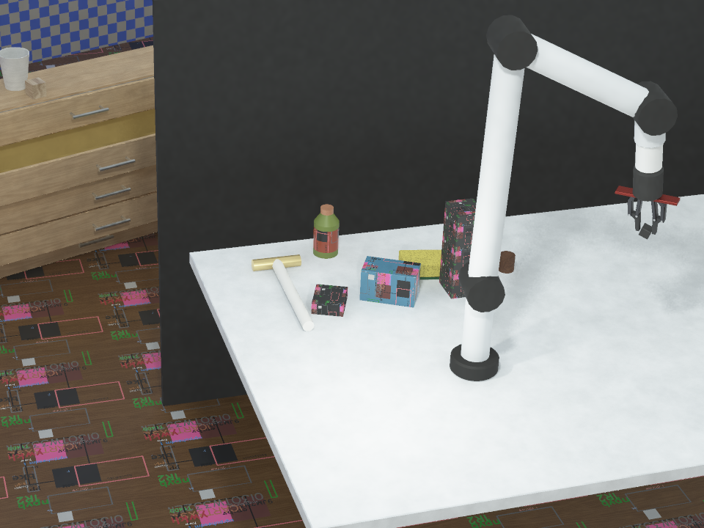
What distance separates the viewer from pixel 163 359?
4.092m

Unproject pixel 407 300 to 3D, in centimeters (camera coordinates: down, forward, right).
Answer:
(7.9, 341.0, 12.1)

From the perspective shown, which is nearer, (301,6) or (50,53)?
(301,6)

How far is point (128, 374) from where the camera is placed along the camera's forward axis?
168.86 inches

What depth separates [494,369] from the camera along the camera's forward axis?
3.178m

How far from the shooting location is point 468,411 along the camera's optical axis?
3083 mm

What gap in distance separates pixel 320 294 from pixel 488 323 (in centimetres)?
43.3

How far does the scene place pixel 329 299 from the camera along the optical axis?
3376mm

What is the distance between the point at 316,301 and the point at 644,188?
0.763 metres

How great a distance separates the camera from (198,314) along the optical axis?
13.306ft

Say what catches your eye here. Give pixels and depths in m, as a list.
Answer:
- box (390, 281): 3.396 m

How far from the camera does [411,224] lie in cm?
411.8

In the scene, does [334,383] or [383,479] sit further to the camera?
[334,383]

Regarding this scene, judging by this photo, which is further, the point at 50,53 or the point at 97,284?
the point at 50,53

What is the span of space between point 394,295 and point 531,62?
2.469 feet

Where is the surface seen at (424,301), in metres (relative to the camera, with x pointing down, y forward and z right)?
(0.083, 3.440, 0.161)

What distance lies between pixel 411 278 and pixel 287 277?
28.2 centimetres

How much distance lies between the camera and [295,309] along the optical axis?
132.18 inches
